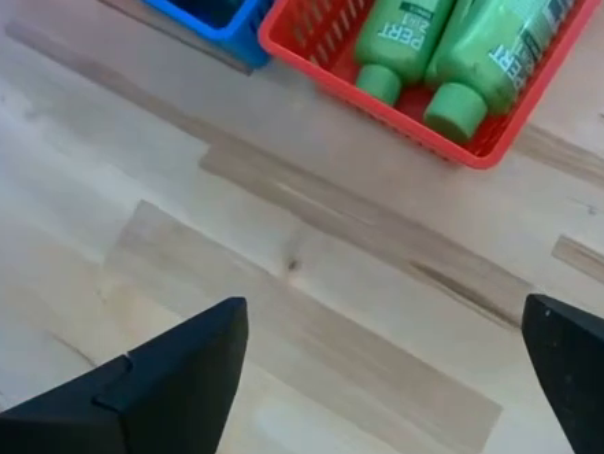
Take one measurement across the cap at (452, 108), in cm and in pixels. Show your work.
Real size ≈ 2.2 cm
Edge pixels: (433, 97), (479, 125)
Size in the image = √((479 − 433)² + (125 − 97)²) = 54 px
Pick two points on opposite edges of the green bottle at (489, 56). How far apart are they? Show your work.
Real size ≈ 3.2 cm
Edge pixels: (459, 38), (526, 79)
Size in the image = √((526 − 459)² + (79 − 38)²) = 79 px
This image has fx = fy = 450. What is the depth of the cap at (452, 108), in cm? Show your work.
Distance from the camera = focal length × real size ÷ size in the image = 450 × 2.2 ÷ 54 = 18.3 cm
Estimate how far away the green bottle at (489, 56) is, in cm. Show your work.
Distance from the camera = focal length × real size ÷ size in the image = 450 × 3.2 ÷ 79 = 18.2 cm
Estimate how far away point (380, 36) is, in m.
0.209
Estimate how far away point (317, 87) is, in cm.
24.0
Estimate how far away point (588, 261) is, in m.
0.215
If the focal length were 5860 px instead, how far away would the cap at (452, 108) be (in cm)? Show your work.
Distance from the camera = focal length × real size ÷ size in the image = 5860 × 2.2 ÷ 54 = 238.7 cm
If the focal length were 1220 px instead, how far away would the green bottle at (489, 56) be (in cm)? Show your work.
Distance from the camera = focal length × real size ÷ size in the image = 1220 × 3.2 ÷ 79 = 49.4 cm
